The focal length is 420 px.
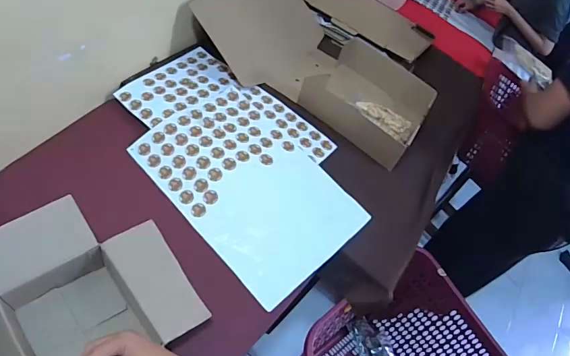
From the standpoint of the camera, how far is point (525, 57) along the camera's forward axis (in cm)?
124.1

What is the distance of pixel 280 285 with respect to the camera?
78.9cm

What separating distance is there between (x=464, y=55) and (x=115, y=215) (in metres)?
1.507

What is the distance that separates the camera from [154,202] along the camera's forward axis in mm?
825

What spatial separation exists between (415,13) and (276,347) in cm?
150.6

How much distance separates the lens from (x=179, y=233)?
80.4 cm

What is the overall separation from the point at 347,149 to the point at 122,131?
0.546 m

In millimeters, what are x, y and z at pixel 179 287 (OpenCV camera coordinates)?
(-165, 179, 640)

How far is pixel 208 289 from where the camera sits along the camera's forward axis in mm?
752

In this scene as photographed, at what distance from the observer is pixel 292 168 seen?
3.072 feet

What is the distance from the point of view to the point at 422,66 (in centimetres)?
143.0

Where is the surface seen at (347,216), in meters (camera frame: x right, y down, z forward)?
(0.137, 0.081, 0.891)

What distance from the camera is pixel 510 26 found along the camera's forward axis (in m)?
1.746

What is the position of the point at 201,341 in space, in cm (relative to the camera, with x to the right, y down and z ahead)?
(-13.5, 29.3, 68.9)

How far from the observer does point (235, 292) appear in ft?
2.511

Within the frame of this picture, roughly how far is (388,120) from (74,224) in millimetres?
835
